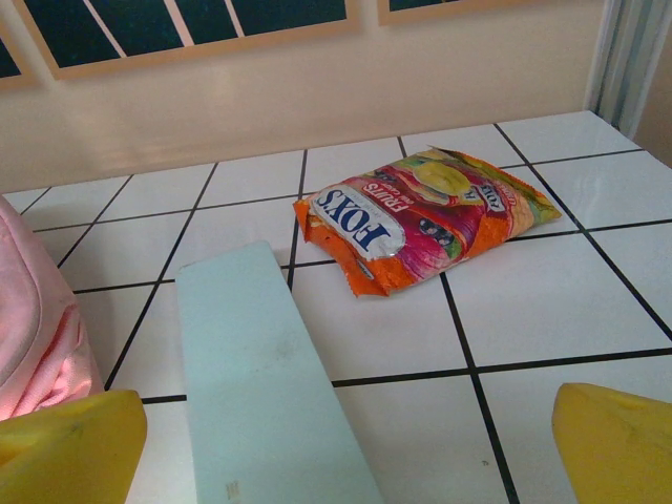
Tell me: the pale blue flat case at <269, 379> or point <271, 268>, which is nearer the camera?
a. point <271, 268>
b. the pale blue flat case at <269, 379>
b
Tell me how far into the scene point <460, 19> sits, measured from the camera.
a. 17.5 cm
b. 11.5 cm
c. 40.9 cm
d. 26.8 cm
c
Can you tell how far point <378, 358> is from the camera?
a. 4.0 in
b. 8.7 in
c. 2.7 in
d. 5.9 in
b
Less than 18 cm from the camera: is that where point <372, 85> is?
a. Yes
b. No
b
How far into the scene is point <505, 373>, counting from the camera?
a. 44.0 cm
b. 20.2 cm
b
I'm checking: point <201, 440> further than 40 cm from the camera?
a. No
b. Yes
a
